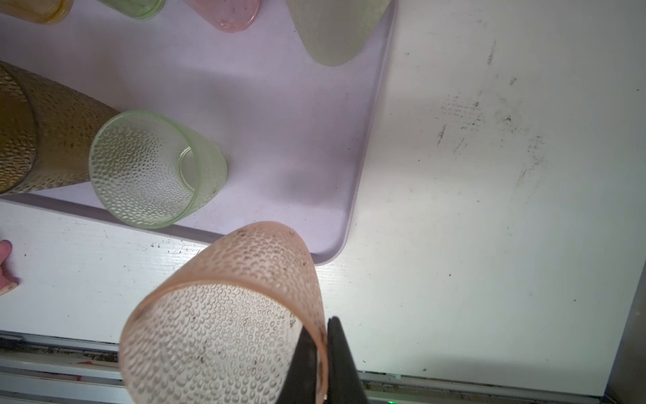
| more distant of the surface at [203, 362] / the surface at [497, 74] | The surface at [497, 74] |
| depth of the surface at [477, 161] | 23.4 cm |
| est. distance the surface at [328, 131] to the surface at [203, 362] | 18.7 cm |
| farther object (the surface at [328, 131] | the surface at [528, 330]) | The surface at [528, 330] |
